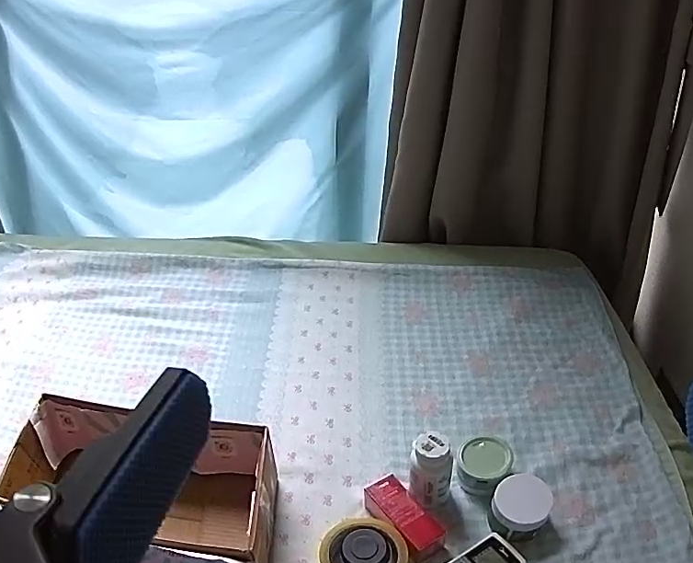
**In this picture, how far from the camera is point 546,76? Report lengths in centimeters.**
92.5

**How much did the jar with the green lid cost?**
The photo can't show what the jar cost, so I can't tell.

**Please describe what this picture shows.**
A robot gripper reaches over a bed with a patterned sheet, where a cardboard box and several small containers lie in front of a light blue cloth and dark curtains.

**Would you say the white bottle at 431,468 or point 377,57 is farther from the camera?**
point 377,57

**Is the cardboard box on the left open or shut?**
Open at the top

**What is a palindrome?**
A palindrome is a word or phrase that reads the same forwards and backwards, such as "level".

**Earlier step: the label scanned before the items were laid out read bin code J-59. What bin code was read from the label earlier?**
Bin code J-59

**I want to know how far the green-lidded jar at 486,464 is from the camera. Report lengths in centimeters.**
63.8

